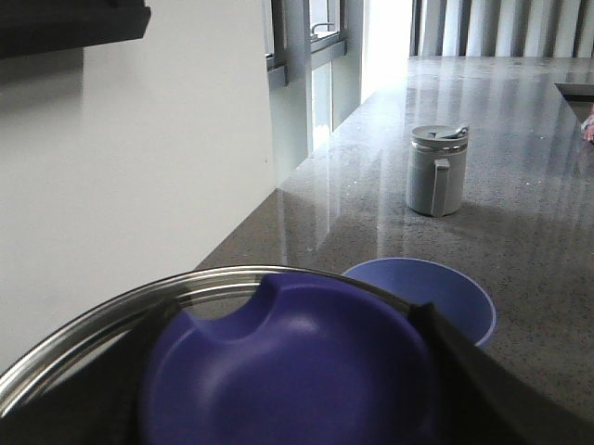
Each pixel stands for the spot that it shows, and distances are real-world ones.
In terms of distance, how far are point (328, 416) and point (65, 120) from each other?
1.168 feet

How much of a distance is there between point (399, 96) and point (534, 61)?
0.900m

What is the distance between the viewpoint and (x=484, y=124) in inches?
44.24

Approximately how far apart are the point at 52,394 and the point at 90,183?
1.195 ft

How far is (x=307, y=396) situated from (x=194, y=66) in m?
0.491

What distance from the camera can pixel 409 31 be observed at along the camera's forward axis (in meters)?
2.195

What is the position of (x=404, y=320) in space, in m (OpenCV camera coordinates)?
(0.023, 0.025, 0.097)

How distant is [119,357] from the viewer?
7.9cm

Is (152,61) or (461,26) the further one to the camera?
(461,26)

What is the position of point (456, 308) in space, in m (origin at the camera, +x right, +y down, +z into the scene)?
(0.156, 0.103, 0.452)

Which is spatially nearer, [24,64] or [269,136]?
[24,64]

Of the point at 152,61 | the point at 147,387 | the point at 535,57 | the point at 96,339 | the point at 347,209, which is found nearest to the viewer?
the point at 147,387

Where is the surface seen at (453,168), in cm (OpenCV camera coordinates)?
(22.7, -5.2, 66.8)

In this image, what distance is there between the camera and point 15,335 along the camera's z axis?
353mm

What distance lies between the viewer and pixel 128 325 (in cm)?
19.5

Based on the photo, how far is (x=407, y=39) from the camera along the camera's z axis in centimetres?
221.1

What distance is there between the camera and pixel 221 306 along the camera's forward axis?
294 mm

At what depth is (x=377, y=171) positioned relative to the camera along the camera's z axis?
2.865 ft

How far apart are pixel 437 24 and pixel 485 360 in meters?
2.332

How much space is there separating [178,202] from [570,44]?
6.908ft

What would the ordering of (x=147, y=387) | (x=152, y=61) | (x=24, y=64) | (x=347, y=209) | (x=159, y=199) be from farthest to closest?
(x=347, y=209)
(x=159, y=199)
(x=152, y=61)
(x=24, y=64)
(x=147, y=387)

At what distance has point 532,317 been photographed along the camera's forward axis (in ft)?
1.620

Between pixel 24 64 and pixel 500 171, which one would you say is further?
pixel 500 171
